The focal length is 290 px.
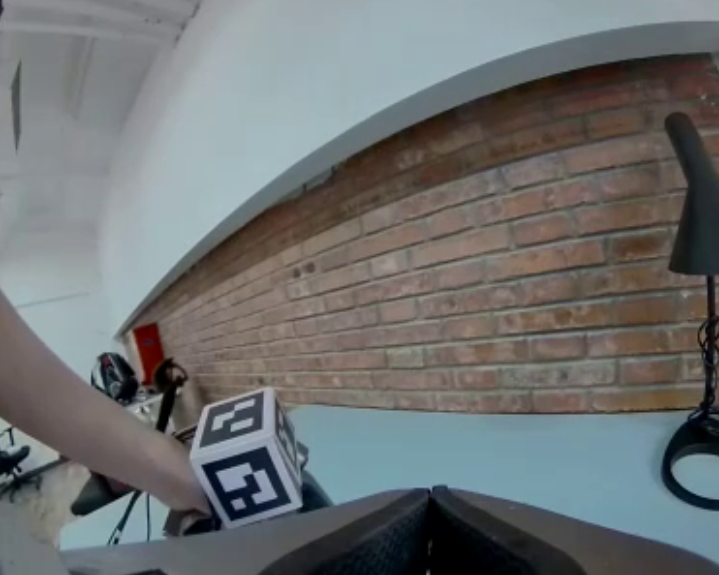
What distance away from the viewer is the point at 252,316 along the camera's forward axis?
1.16m

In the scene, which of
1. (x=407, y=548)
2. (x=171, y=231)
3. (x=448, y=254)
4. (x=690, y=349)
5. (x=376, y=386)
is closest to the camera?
(x=407, y=548)

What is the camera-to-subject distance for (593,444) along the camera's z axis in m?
0.33

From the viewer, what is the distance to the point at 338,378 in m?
0.87

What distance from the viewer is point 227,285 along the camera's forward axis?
1275 mm

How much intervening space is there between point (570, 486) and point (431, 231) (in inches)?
21.86

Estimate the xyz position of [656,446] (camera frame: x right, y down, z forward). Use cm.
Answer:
(44.4, 22.7, 25.6)

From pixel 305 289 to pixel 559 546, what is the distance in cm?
91.7

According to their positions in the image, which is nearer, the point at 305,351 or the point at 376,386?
the point at 376,386

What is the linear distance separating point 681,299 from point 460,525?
1.890 feet

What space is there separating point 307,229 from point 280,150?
239mm

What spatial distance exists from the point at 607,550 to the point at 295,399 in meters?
1.10

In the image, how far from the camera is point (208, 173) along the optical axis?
3.385 feet

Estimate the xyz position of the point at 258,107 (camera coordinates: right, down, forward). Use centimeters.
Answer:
(-29.8, -51.1, 81.2)

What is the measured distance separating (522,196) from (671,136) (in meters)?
0.28

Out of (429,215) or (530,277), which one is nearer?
(530,277)

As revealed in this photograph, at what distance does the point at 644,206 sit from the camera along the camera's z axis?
0.36 metres

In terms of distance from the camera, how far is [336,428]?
726mm

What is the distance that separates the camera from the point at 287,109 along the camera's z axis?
72.7 cm

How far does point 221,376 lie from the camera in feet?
4.74

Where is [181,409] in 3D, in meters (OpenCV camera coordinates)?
(-1.461, 0.889, 2.133)

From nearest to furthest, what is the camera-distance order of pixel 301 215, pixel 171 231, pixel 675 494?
pixel 675 494, pixel 301 215, pixel 171 231

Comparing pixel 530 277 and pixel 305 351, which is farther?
pixel 305 351
